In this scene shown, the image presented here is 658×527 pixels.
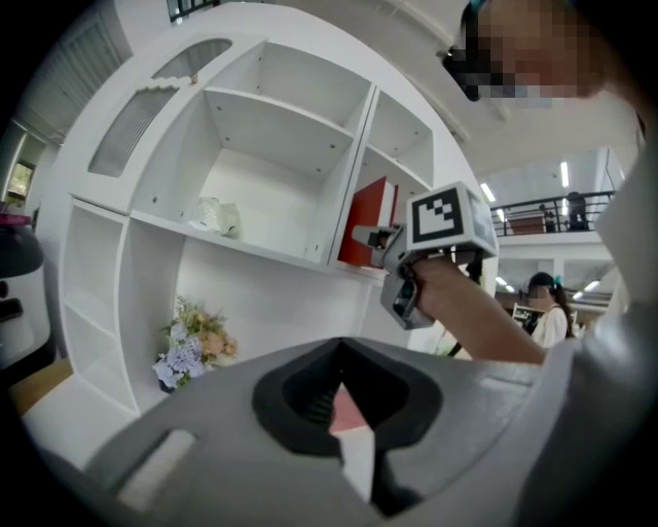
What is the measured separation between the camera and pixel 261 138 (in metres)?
0.35

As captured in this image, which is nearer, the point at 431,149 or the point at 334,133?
the point at 334,133

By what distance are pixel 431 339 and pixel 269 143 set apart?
1.23m

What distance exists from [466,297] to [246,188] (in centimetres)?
58.9

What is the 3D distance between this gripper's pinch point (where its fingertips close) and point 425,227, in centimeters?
12.6

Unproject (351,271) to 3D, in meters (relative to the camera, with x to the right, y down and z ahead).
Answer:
(0.038, 0.019, 0.315)

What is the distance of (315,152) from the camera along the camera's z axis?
1.277 feet

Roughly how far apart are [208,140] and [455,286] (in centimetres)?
63.7

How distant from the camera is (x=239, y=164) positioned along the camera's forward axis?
0.42 metres

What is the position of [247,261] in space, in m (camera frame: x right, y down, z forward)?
(-0.271, 0.001, 0.455)

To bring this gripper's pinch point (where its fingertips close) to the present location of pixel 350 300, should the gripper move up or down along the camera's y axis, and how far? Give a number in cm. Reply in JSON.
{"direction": "down", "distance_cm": 9.5}

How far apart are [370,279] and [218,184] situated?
54.0 cm

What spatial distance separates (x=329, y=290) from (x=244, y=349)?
36.9 centimetres

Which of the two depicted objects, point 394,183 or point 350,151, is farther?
point 394,183

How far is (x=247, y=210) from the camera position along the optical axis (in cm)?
44.3

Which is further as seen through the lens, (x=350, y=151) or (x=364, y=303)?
(x=364, y=303)

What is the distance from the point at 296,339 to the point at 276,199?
1.610 ft

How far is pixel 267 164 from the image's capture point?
0.46 meters

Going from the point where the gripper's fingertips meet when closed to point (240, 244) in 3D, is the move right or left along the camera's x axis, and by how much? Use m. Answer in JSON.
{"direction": "left", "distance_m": 0.164}

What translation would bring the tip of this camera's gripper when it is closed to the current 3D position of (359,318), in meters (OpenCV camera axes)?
(0.101, 0.179, 0.498)

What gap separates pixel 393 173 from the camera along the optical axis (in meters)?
0.39

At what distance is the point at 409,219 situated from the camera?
0.512 ft

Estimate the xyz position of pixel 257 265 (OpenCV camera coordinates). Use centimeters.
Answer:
(-24.0, 1.0, 46.7)

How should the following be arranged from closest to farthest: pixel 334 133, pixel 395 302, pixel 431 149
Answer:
pixel 395 302 → pixel 334 133 → pixel 431 149

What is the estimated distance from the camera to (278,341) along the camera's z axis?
0.49m

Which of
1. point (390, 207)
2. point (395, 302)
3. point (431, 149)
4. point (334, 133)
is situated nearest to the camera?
point (395, 302)

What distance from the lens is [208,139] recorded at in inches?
11.81
